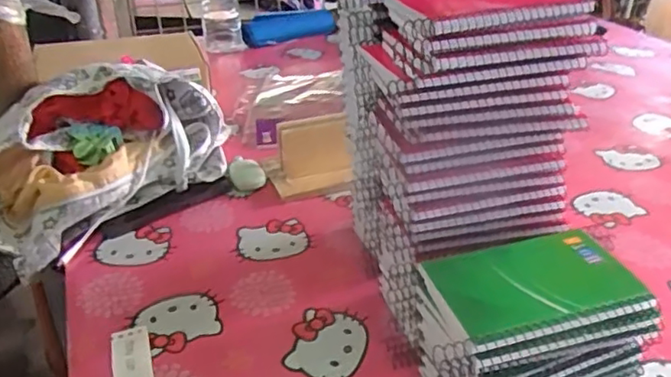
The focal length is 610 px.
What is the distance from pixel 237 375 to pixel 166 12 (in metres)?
1.122

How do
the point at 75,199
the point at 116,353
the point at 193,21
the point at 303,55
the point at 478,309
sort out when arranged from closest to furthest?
the point at 478,309 → the point at 116,353 → the point at 75,199 → the point at 303,55 → the point at 193,21

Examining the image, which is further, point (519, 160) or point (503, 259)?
point (519, 160)

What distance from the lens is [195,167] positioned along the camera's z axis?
0.754 meters

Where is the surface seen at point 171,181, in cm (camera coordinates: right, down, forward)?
(-19.9, -0.8, 74.7)

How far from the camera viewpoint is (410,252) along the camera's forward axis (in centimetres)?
48.1

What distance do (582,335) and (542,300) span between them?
0.032 meters

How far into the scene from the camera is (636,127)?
940 millimetres

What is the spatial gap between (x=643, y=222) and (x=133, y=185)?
0.590 m

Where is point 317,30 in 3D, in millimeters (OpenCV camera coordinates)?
(-39, -341, 1322)

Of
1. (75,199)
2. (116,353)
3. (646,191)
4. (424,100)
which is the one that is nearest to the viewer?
(424,100)

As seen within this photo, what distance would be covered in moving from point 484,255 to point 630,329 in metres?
0.102

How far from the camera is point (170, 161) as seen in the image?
0.750m

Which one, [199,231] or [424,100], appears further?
[199,231]

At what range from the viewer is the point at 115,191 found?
0.689 m

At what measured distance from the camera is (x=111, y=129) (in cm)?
74.7

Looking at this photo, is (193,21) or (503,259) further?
(193,21)

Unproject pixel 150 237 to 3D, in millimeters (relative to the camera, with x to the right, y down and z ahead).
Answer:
(-208, 55, 691)

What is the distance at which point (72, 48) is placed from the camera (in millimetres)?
1058

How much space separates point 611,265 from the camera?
0.417 metres

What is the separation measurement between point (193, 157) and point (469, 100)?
414 mm

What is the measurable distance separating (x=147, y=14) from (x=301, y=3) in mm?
429

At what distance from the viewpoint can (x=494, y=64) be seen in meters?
0.426
